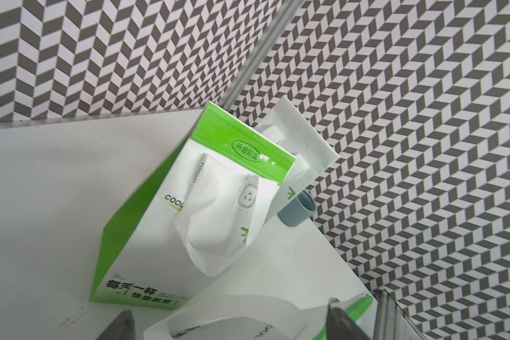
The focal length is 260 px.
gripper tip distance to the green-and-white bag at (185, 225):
15cm
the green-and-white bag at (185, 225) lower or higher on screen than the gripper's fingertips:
higher
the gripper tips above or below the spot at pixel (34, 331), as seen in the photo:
above
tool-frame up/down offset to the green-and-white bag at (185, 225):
7cm down
